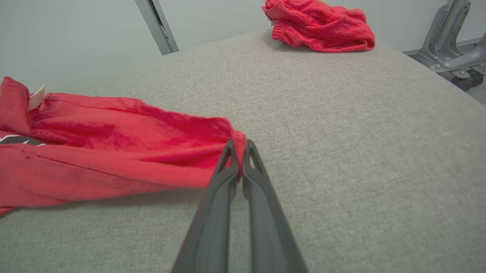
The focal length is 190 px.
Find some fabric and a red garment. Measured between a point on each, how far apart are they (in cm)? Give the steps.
Fabric: pixel (365, 129), depth ≈ 16.1 cm
Red garment: pixel (324, 27), depth ≈ 24.0 cm
Gap in the image plane ≈ 13.5 cm
Depth gap = 24.0 − 16.1 = 7.9 cm
Straight-line distance = √(gap in the image plane² + depth gap²) = √(13.5² + 7.9²) = 15.6 cm
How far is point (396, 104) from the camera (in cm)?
17.4
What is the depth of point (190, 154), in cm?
14.8
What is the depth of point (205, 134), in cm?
16.4
